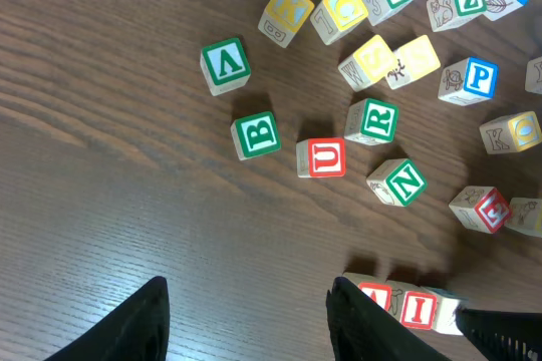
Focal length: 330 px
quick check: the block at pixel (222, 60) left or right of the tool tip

left

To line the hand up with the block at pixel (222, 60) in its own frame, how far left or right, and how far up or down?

It's 0.02 metres left and 0.05 metres up.

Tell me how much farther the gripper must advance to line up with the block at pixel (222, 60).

Looks like 0.19 metres.

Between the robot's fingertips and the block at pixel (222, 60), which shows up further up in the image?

The block at pixel (222, 60) is further up in the image.

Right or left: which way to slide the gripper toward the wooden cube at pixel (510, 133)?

Right!

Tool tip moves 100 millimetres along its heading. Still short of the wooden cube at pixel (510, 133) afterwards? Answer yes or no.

yes

